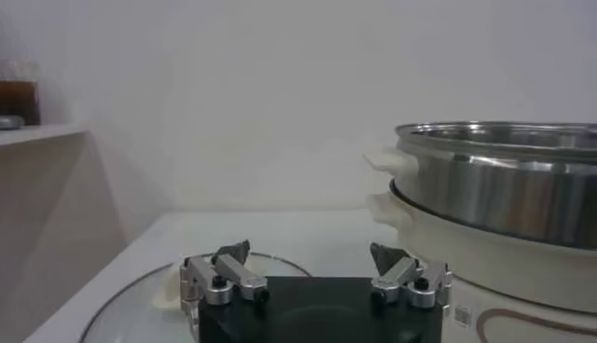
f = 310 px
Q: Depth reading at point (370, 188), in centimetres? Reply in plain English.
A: Point (370, 188) sits about 74.0 centimetres away.
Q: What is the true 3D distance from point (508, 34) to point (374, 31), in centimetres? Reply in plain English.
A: My estimate is 29.1 centimetres.
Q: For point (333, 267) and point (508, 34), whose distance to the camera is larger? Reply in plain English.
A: Point (508, 34) sits farther back.
